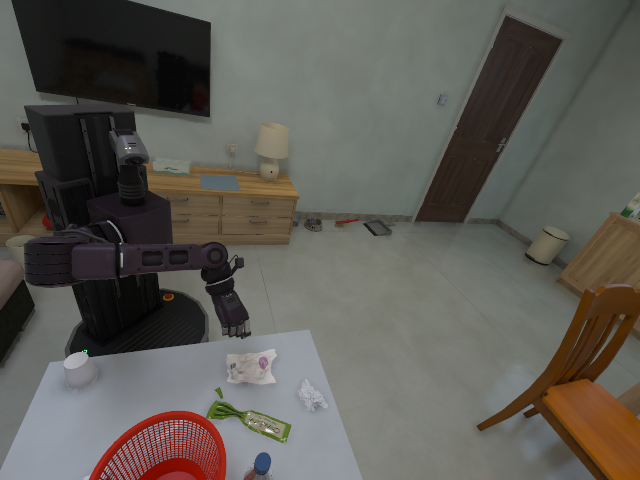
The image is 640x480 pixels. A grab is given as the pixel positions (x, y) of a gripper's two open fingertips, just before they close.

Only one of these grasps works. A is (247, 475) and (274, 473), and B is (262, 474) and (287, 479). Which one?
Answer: A

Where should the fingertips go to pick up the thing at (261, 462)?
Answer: [[248, 465], [273, 471]]

